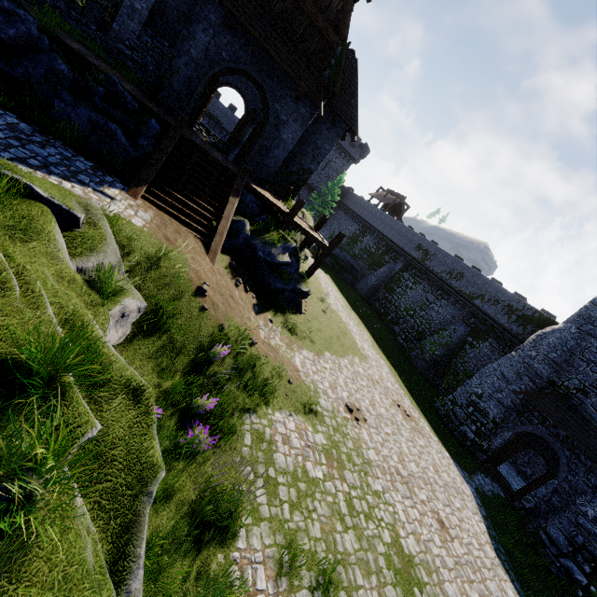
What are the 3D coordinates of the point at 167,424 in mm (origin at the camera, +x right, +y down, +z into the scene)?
(-2744, 2646, 6250)

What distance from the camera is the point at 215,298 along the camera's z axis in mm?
9719

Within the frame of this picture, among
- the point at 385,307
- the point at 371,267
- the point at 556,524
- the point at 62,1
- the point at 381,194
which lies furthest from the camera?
the point at 381,194

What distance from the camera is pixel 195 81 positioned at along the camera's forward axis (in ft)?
44.0

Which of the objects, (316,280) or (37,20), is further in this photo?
(316,280)

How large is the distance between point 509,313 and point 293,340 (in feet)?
68.6

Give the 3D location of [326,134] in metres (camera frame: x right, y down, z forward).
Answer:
(1.71, -10.19, 18.58)

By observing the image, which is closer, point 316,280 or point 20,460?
point 20,460

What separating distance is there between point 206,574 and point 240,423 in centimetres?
318

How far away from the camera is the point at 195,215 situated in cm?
1099

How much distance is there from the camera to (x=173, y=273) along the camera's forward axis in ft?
28.1

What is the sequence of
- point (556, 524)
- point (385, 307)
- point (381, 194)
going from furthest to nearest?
point (381, 194) → point (385, 307) → point (556, 524)

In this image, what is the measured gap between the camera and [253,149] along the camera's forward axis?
1519 cm

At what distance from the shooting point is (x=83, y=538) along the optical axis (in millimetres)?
3027

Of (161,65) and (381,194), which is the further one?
(381,194)

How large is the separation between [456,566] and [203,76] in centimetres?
2090

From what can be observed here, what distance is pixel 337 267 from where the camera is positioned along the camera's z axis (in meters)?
39.6

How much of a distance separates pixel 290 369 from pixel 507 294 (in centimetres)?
2327

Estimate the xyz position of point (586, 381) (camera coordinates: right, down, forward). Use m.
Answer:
(16.89, 4.90, 17.52)

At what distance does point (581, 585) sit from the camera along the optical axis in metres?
13.8

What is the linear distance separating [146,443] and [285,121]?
50.9 ft

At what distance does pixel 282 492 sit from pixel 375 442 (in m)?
5.98

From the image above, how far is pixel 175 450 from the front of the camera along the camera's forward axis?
6.22 meters
